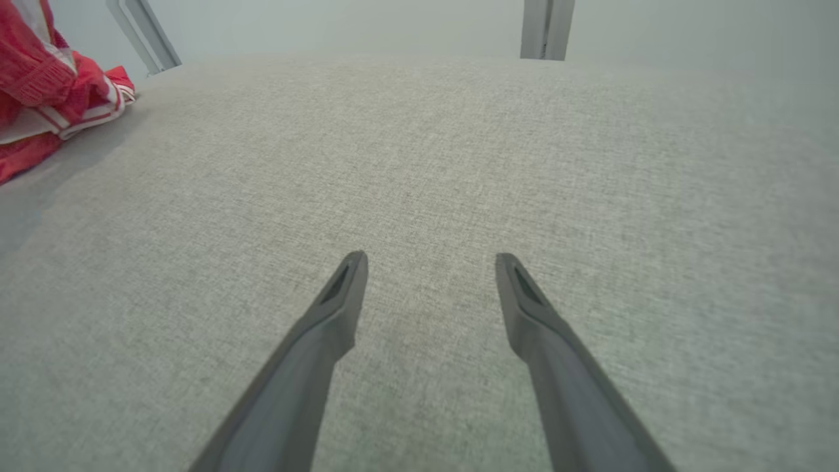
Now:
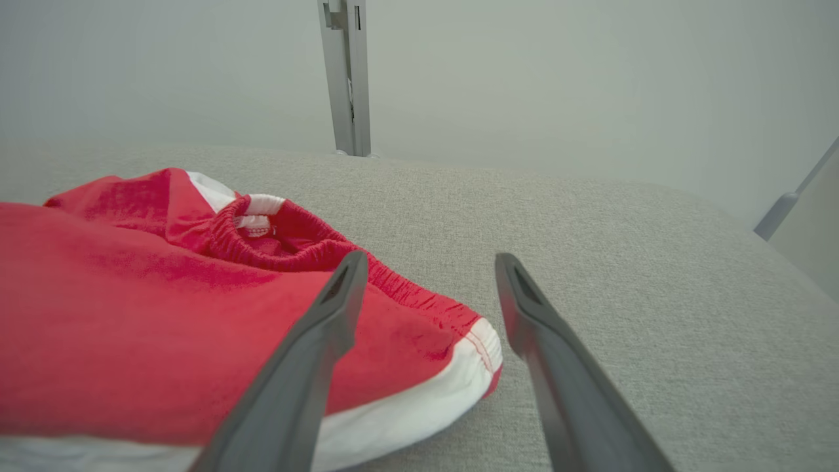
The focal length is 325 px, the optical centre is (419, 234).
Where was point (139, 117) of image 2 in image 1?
[322, 40]
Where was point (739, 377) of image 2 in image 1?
out of view
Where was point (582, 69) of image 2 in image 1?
out of view
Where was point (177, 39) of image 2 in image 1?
out of view
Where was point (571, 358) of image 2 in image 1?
on the gripper
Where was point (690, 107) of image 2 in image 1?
out of view
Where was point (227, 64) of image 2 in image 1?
out of view
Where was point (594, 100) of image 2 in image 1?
out of view
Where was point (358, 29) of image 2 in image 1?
out of view
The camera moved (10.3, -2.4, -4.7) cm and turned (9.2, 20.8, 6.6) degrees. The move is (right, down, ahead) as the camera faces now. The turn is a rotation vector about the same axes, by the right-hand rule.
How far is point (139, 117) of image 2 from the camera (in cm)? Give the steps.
Same point in image 1: (322, 40)
Lens distortion: too large to triangulate
Depth ≈ 66.9 cm
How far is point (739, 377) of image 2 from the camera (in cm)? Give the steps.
Same point in image 1: out of view, so can't triangulate
Depth ≈ 17.8 cm
